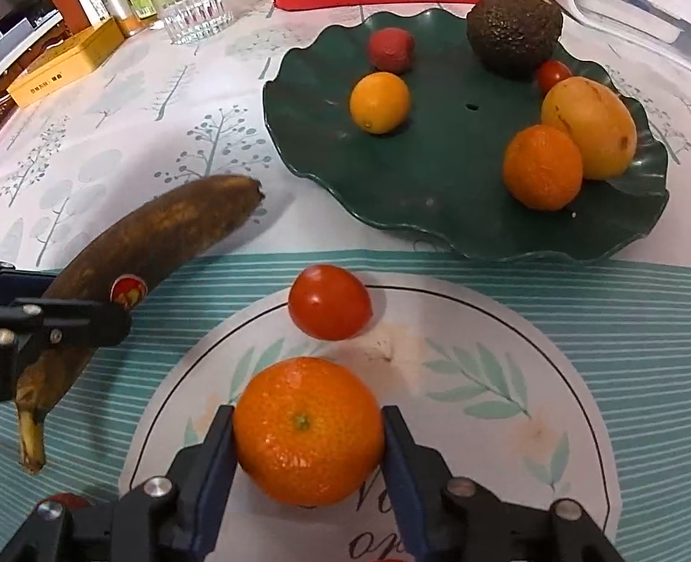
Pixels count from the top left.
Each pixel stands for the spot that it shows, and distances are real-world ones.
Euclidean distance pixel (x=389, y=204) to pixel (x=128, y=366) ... 13.7 centimeters
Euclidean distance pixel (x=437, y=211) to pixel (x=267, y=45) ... 24.9 centimeters
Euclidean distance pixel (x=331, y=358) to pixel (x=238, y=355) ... 3.9 centimeters
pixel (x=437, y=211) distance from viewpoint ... 15.6 centimeters
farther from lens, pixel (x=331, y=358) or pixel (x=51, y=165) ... pixel (x=51, y=165)
